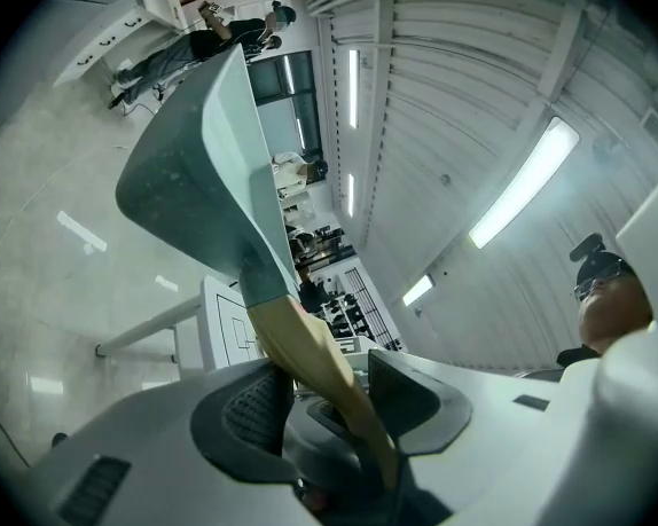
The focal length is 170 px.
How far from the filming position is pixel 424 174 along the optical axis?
2.111 meters

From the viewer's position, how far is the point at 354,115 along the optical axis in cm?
254.7

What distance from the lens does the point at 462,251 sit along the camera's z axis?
1936 mm

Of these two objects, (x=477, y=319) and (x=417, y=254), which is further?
(x=417, y=254)

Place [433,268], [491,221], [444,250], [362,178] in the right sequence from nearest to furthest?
[491,221] < [444,250] < [433,268] < [362,178]

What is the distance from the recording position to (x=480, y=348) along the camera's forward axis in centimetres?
192.3

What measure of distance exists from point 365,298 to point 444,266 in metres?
2.431

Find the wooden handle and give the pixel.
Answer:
[308,352]

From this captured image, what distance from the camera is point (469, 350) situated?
2.180m

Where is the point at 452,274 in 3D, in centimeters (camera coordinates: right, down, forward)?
(182.1, 16.1, 223.7)

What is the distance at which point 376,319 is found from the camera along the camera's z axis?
424.2cm

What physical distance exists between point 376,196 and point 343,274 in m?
2.235

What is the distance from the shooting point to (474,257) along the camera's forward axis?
1.770 meters

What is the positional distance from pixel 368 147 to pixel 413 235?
182.2 centimetres

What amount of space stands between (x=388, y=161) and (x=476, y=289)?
2.511 meters

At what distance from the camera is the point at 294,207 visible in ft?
16.392

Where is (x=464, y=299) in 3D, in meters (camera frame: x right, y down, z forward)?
(1.972, 0.525, 2.099)

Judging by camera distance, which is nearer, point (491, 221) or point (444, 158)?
point (491, 221)
